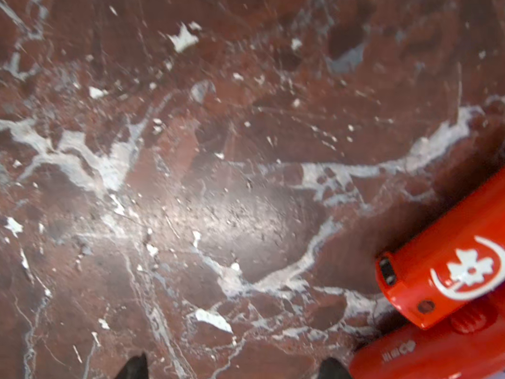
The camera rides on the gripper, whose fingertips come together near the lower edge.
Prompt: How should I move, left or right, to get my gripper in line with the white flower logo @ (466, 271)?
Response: right

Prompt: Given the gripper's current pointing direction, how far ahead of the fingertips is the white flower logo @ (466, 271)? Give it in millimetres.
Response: 58 mm

